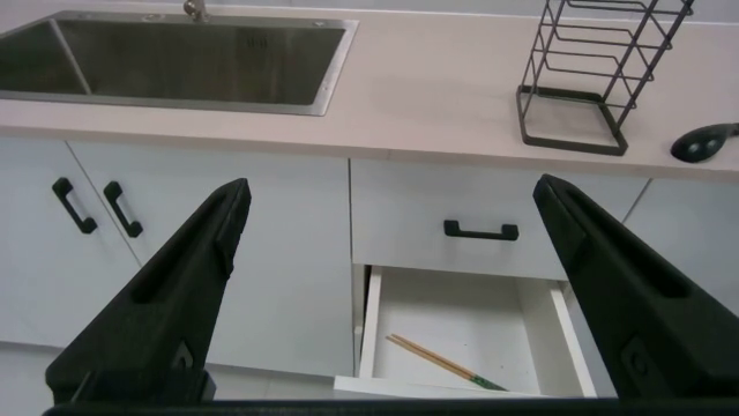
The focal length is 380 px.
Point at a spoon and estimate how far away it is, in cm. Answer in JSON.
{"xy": [704, 142], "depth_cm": 43.1}
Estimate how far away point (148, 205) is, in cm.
56.7
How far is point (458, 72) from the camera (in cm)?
62.5
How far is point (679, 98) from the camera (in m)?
0.570
